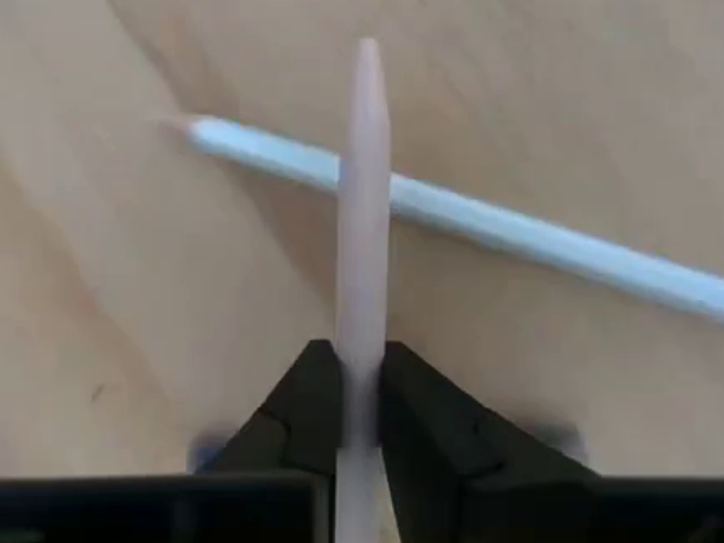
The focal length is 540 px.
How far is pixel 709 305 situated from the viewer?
0.361 feet

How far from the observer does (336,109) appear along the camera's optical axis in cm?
11.7

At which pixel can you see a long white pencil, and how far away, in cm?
(520, 232), 11.2 cm

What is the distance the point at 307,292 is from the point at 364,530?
51mm

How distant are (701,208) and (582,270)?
0.02 metres

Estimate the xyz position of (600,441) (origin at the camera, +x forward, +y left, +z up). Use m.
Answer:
(0.120, -0.051, -0.036)

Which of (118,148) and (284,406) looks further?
(118,148)

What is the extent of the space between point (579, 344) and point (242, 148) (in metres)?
0.08

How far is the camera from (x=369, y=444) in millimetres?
107

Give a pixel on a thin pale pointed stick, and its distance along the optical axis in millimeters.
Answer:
(364, 217), 106 millimeters

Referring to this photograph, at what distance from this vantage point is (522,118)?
11.2 cm

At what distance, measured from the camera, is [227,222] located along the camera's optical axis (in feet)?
0.41

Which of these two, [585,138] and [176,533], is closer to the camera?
[176,533]

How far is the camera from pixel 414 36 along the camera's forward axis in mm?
112

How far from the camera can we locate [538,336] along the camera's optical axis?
119mm

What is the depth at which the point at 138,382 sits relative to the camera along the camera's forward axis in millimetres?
136

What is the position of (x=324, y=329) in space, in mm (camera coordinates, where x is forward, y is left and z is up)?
(126, 9, -13)

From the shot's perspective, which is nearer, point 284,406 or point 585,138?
point 284,406

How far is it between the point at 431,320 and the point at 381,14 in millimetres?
65
